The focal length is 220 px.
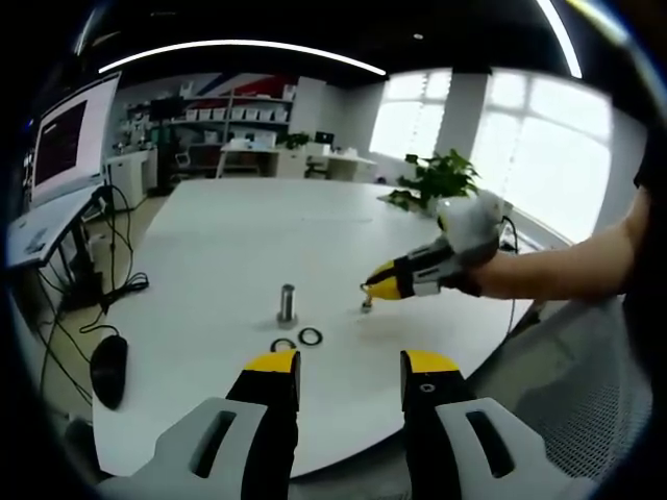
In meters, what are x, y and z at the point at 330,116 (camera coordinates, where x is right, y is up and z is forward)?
(-0.399, 3.537, 4.883)

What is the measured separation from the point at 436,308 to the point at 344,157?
10.597ft

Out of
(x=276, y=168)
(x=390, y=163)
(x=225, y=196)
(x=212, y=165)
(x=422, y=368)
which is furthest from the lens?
(x=212, y=165)

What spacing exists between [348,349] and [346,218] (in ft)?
1.767

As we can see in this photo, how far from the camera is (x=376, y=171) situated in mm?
3929

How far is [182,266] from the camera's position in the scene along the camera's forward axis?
1.191 ft

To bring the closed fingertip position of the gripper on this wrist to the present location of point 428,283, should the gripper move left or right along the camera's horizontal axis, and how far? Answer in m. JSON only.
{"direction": "right", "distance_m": 0.102}

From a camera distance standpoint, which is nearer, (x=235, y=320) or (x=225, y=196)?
(x=235, y=320)

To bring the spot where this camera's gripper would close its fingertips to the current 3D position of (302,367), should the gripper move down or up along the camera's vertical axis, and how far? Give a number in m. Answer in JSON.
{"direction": "down", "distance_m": 0.097}

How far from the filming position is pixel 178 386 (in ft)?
0.570

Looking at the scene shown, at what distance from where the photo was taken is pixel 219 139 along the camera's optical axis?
4.193 meters

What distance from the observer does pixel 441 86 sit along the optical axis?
2499mm

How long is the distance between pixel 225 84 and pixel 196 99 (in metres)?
0.812

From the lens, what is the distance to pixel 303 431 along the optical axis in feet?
0.593

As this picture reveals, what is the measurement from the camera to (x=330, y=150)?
3499 millimetres

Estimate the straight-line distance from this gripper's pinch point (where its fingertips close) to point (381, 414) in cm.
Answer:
17.7

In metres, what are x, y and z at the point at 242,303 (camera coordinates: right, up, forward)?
(-0.171, -0.081, 0.328)

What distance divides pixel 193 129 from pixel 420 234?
228.28 inches

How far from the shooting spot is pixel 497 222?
19.9cm

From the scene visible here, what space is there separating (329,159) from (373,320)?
3.901 meters

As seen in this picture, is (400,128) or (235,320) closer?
(235,320)

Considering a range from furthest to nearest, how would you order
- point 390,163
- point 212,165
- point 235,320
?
1. point 212,165
2. point 390,163
3. point 235,320

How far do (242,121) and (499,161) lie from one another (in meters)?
5.317

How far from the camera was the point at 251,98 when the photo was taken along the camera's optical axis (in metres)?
3.978

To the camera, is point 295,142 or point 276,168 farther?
point 295,142

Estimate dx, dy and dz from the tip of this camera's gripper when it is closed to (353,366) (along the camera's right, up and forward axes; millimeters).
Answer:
(13, -103, 151)

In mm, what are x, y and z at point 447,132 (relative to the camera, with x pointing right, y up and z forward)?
(1437, 1722, 2567)
